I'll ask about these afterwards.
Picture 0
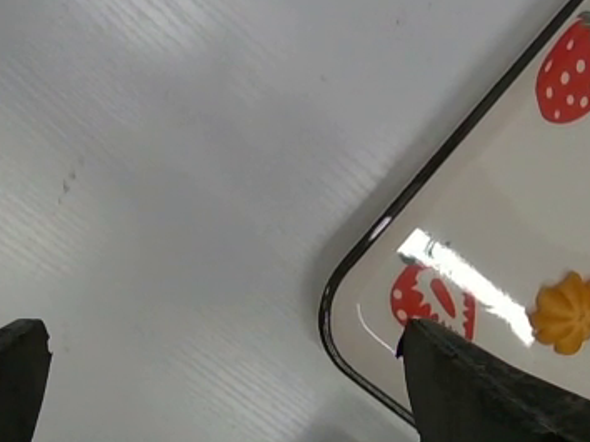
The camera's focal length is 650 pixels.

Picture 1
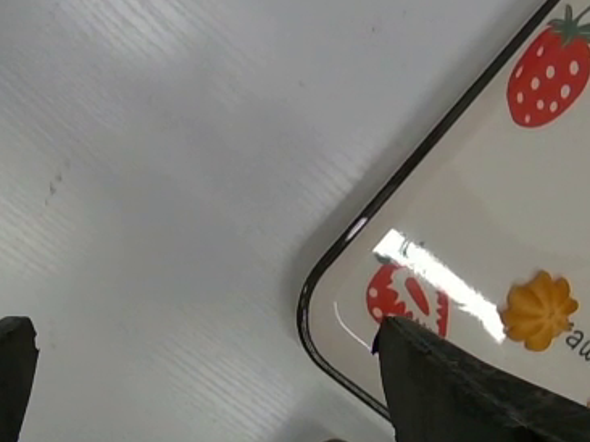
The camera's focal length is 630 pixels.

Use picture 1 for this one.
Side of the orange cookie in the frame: right.
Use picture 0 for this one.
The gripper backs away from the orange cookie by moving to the left.
